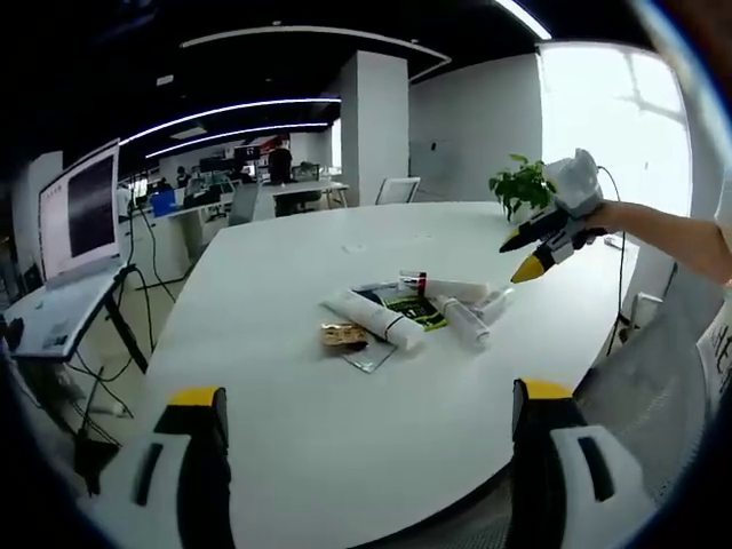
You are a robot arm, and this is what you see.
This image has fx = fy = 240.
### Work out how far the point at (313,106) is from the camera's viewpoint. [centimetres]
476 centimetres.

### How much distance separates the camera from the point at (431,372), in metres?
Maybe 0.27 metres.

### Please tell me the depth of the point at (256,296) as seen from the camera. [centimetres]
About 44 centimetres from the camera.

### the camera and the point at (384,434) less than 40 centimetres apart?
Yes.

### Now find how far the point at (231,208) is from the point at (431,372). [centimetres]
Straight line: 225 centimetres.

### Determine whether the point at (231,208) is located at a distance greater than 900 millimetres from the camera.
Yes.

